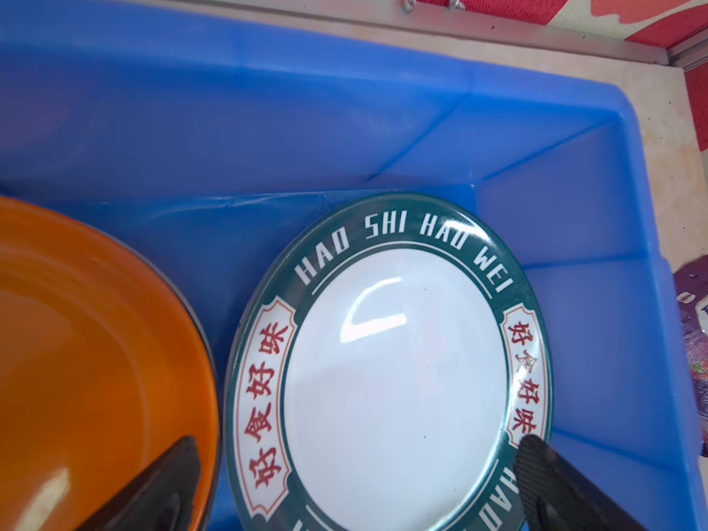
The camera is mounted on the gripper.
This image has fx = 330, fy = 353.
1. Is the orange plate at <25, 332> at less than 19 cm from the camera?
Yes
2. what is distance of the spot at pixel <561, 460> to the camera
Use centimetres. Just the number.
7.9
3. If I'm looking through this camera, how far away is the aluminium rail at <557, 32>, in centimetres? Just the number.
33.7
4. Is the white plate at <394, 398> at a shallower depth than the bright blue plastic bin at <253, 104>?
No
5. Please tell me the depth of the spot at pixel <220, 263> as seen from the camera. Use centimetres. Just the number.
16.1
